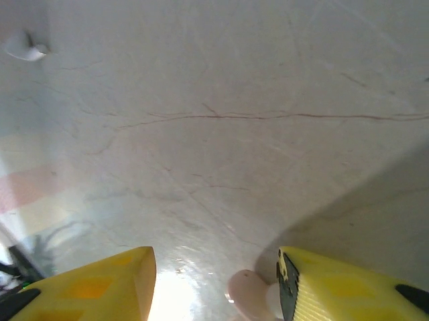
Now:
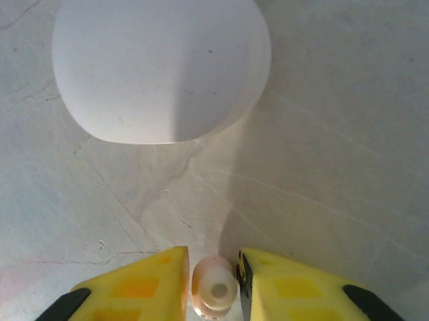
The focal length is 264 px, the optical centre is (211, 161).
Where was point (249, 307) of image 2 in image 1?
on the gripper
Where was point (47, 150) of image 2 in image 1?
out of view
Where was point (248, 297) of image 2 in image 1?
on the gripper
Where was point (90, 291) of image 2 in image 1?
on the gripper
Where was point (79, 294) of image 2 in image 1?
on the gripper
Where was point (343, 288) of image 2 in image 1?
on the gripper
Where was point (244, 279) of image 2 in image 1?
on the gripper
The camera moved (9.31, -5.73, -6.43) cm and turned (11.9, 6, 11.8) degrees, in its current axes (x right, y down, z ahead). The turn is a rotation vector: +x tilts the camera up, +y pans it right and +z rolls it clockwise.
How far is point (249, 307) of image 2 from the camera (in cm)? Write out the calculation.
In image 1: it moves with the camera, so can't triangulate
Estimated depth ≈ 8.1 cm
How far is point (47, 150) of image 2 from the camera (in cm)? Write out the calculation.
In image 1: out of view, so can't triangulate
Estimated depth ≈ 12.9 cm
